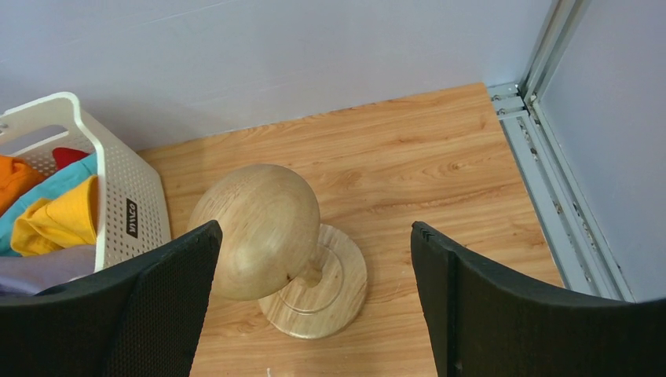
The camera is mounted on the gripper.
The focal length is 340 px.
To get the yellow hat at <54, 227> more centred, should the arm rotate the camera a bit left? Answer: yes
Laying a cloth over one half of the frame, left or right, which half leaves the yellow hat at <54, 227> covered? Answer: left
